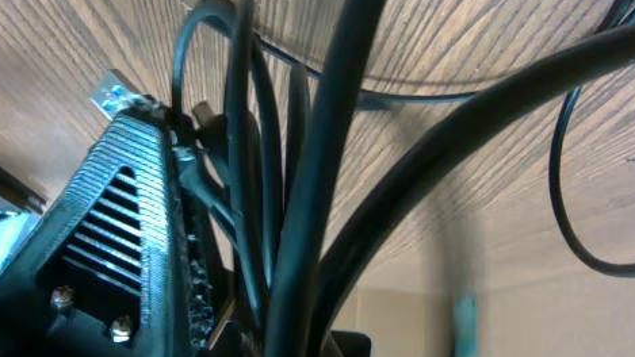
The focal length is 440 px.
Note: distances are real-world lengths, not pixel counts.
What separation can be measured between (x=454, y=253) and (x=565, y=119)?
37.0cm

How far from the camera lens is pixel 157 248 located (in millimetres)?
125

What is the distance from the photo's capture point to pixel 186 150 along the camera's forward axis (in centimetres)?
12.9

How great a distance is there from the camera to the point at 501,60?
0.221 meters

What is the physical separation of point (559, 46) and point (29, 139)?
0.393 metres

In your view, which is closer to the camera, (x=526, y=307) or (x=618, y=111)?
(x=618, y=111)

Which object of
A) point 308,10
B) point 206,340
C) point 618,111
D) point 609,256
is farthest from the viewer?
point 609,256

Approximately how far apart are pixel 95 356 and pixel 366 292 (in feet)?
2.942

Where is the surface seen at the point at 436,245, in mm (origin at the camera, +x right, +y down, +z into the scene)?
(150, 85, 577)

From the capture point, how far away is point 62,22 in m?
0.214

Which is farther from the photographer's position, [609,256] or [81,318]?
[609,256]

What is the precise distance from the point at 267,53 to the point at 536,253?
47.5cm

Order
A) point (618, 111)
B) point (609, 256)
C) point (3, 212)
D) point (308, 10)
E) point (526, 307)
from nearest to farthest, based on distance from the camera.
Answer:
1. point (308, 10)
2. point (618, 111)
3. point (3, 212)
4. point (609, 256)
5. point (526, 307)

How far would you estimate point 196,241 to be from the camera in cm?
14.2

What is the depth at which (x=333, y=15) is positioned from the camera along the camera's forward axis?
0.653ft

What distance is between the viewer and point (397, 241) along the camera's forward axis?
0.575m

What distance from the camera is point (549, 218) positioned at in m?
0.438

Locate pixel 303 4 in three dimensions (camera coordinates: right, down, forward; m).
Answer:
(-0.006, -0.078, 0.194)

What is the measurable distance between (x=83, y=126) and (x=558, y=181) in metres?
0.365

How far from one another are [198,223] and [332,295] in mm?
78

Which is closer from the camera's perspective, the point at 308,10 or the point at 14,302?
the point at 14,302

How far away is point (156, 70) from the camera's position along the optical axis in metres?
0.250

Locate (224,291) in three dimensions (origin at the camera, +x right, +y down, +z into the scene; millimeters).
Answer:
(-36, 43, 166)
